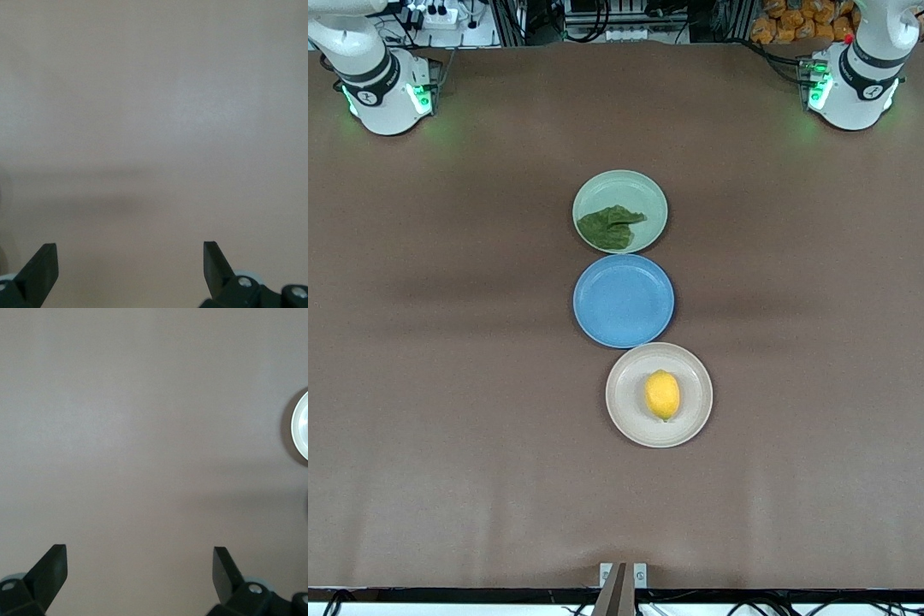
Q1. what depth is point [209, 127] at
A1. ~61.7 cm

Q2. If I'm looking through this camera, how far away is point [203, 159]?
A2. ~62.4 cm

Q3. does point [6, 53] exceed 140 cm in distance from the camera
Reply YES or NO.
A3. NO

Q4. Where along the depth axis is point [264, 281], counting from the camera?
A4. ~64.1 cm

